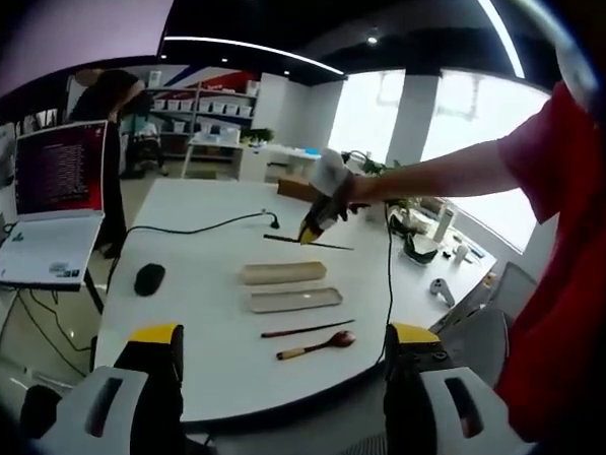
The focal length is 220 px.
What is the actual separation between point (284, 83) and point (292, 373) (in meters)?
6.522

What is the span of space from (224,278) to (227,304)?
8.6 centimetres

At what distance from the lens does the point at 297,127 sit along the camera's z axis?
587.0 centimetres

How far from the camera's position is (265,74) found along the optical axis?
15.860ft

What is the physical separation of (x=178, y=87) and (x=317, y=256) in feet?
20.221

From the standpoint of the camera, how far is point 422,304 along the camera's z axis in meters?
0.586

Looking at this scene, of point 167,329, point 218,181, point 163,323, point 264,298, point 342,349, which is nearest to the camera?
point 167,329

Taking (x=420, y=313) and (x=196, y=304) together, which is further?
(x=420, y=313)

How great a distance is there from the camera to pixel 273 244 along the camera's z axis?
0.709 m

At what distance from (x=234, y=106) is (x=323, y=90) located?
238.1 centimetres

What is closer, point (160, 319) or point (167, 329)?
point (167, 329)

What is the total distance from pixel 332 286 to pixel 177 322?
407 mm

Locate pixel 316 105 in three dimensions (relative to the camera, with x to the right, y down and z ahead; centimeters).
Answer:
(39.2, -331.6, 515.2)

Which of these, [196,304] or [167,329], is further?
[196,304]

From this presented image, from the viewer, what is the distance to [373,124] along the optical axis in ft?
11.358

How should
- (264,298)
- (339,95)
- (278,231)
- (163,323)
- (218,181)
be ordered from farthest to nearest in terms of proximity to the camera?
(339,95) > (218,181) > (278,231) > (264,298) > (163,323)

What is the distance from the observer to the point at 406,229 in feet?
3.605

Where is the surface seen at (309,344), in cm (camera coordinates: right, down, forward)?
(1.5, 23.7, 38.9)

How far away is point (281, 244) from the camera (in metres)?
0.721

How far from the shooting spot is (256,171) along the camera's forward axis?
3219 mm

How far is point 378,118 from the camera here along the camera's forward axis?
3.349 m

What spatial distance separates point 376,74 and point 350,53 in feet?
2.149

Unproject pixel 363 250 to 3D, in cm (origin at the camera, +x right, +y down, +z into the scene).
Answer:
(24.4, 9.1, 83.3)
